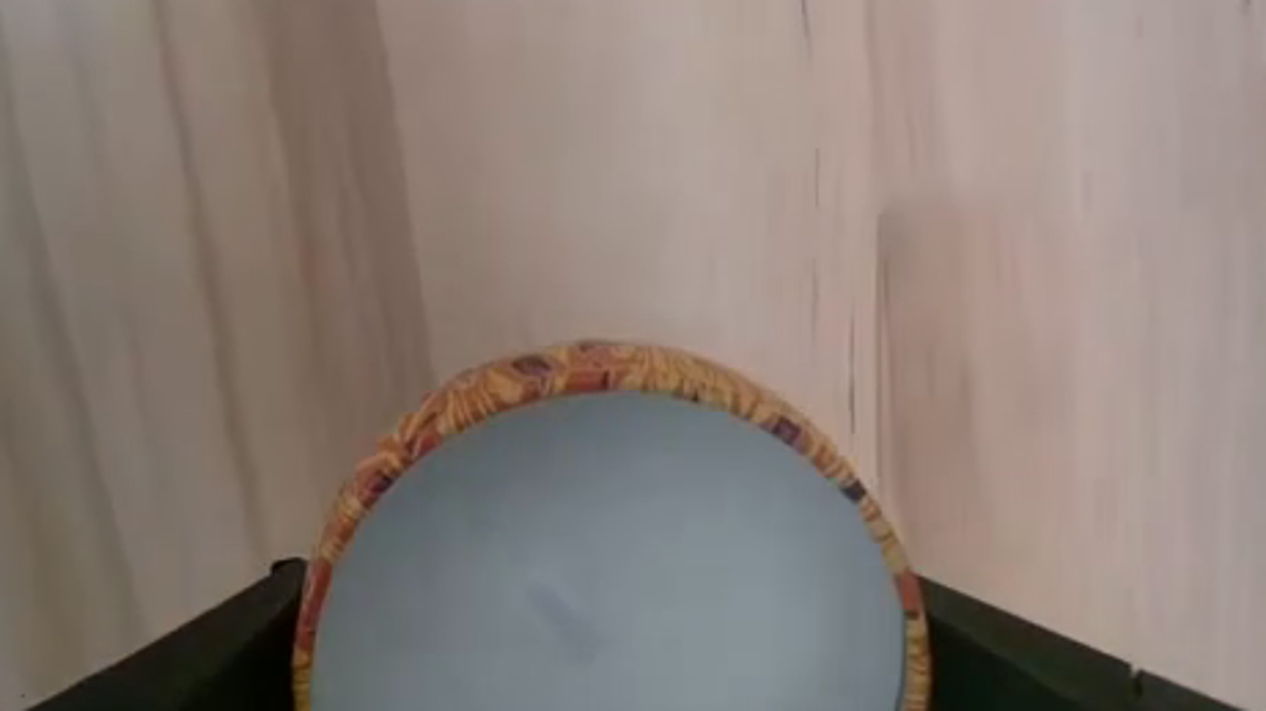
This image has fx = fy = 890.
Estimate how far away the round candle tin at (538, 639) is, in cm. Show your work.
Real span ≈ 6.2 cm
Edge pixels: (297, 639), (926, 639)
Span in pixels = 926 − 297 = 629 px
Distance = focal length × real span / span in pixels = 890 × 6.2 / 629 = 8.8 cm
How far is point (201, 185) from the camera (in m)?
0.211
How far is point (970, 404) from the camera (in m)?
0.221
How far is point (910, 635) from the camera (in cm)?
8.7
